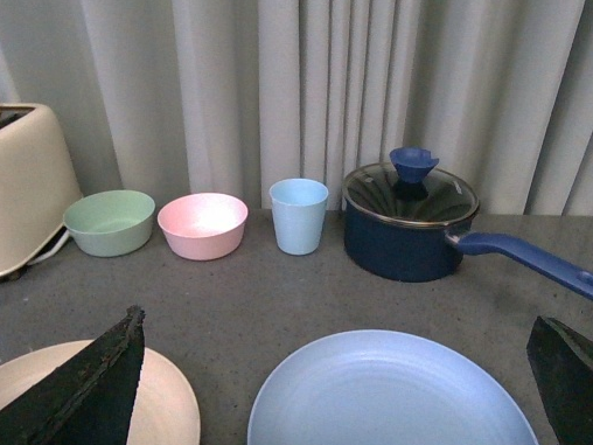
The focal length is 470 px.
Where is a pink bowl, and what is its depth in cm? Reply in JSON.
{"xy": [202, 224], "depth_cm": 66.4}
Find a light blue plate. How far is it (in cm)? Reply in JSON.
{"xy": [370, 415], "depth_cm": 39.8}
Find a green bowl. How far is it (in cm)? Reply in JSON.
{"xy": [124, 210], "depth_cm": 67.0}
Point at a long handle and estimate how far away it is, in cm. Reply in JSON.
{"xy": [580, 280], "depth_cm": 42.6}
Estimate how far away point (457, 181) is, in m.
0.615
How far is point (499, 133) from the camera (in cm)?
69.4
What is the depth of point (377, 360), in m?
0.444
